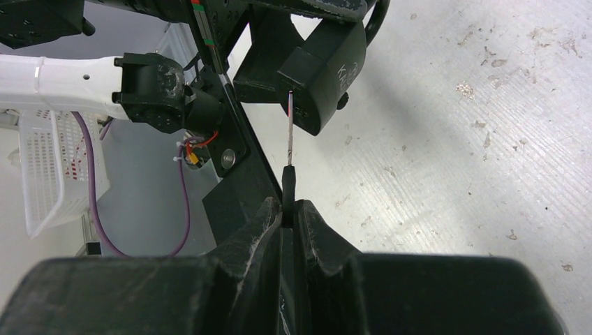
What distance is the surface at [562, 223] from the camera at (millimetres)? 222
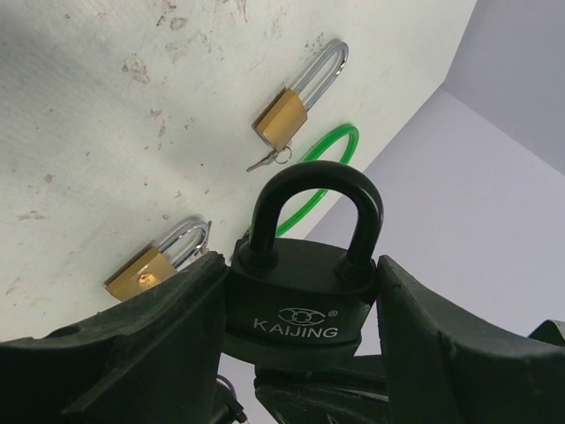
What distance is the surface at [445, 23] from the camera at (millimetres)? 554
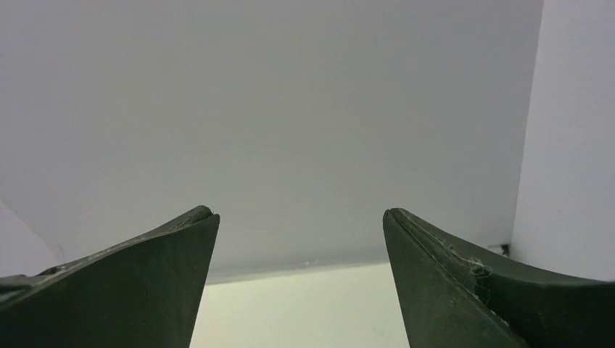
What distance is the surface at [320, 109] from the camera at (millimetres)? 599
